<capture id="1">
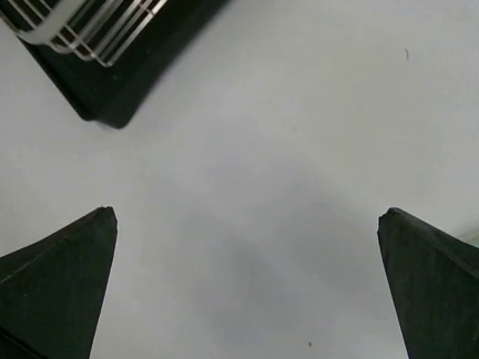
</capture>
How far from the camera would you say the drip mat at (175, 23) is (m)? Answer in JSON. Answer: {"answer_m": 0.382}
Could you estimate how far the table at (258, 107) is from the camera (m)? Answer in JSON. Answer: {"answer_m": 0.384}
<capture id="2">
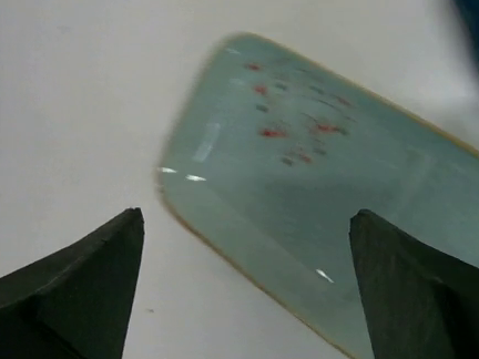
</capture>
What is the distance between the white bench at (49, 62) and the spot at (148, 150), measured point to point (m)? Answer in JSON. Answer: {"answer_m": 0.128}
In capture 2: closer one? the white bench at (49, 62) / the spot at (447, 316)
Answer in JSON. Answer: {"answer": "spot at (447, 316)"}
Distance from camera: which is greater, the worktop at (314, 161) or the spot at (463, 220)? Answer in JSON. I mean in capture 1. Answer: {"answer": "worktop at (314, 161)"}
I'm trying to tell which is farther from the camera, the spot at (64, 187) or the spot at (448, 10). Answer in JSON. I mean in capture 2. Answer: {"answer": "spot at (64, 187)"}
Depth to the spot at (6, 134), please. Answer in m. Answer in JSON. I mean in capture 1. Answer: {"answer_m": 0.489}
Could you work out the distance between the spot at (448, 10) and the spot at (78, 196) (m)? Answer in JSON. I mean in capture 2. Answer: {"answer_m": 0.306}
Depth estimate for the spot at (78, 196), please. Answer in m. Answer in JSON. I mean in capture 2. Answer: {"answer_m": 0.370}
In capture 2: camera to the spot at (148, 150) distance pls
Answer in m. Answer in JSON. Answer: {"answer_m": 0.333}
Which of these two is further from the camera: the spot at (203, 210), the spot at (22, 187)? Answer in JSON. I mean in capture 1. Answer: {"answer": "spot at (22, 187)"}
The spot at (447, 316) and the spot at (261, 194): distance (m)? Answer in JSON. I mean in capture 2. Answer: {"answer_m": 0.218}
